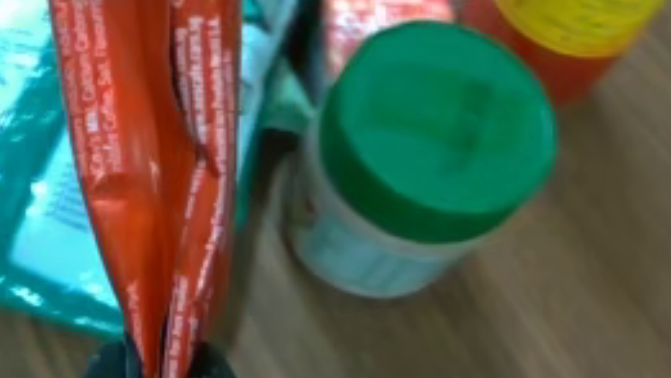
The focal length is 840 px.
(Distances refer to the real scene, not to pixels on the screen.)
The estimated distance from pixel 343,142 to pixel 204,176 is 16.8 cm.
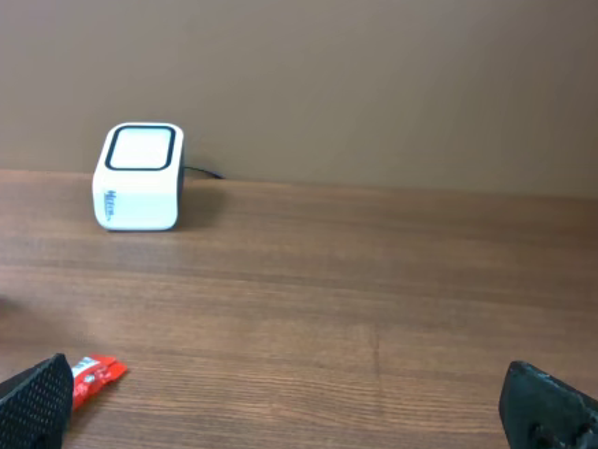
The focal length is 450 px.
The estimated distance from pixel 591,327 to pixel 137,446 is 37.6 cm.
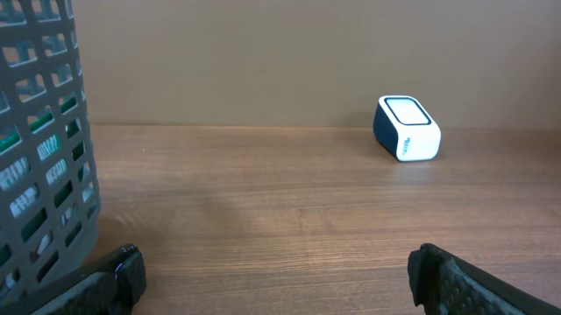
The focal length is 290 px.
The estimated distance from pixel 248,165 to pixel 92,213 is 24.0 cm.
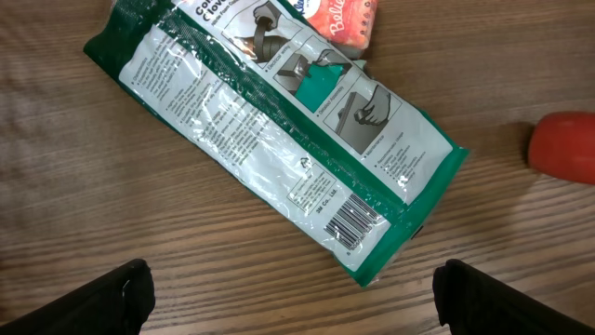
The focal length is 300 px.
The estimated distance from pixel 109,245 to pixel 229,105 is 14.7 cm.
